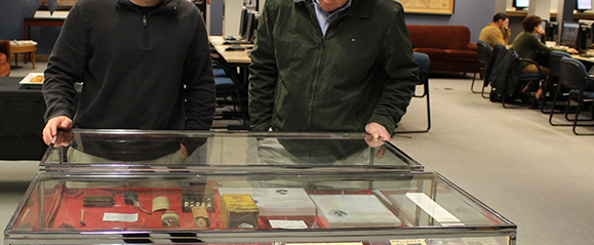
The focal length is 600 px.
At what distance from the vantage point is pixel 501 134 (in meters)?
6.45

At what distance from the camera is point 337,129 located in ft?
6.64

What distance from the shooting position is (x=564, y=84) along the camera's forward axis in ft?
22.9

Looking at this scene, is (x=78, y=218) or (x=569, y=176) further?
(x=569, y=176)

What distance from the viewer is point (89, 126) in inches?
76.1

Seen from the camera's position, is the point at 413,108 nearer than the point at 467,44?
Yes

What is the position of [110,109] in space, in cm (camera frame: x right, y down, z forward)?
(-60, -4, 191)

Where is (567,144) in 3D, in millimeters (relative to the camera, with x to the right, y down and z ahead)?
(2660, 208, 6170)

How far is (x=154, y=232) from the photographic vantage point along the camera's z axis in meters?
1.05

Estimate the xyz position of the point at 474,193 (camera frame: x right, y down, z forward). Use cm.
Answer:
(125, 50, 438)

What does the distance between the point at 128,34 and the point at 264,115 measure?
0.59 metres

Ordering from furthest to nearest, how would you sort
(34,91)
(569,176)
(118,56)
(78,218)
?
(569,176), (34,91), (118,56), (78,218)

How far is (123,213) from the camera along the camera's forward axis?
1246 millimetres

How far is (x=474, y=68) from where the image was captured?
10.8m

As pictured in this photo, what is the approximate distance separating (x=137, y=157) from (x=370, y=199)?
1.93 ft

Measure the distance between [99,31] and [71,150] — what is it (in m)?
0.51

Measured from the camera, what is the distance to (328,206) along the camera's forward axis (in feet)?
4.43

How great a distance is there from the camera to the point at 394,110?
2001mm

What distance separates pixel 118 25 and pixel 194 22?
0.26 metres

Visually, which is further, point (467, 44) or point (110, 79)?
point (467, 44)

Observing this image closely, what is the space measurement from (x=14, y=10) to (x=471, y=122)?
820 cm

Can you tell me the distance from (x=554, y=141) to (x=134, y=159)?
18.4ft

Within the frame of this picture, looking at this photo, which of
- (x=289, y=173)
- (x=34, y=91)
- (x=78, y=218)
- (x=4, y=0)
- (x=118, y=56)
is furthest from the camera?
(x=4, y=0)
